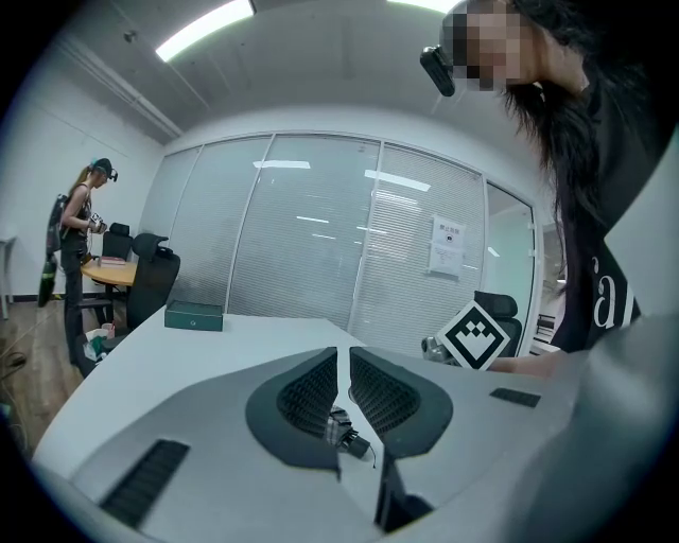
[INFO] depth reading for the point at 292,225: 1.234 m
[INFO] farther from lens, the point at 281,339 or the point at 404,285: the point at 404,285
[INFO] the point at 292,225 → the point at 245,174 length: 0.774 m
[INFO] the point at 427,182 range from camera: 1.194 m
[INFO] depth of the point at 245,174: 1.280 m
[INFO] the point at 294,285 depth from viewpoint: 1.216 m
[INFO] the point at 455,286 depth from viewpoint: 1.154 m
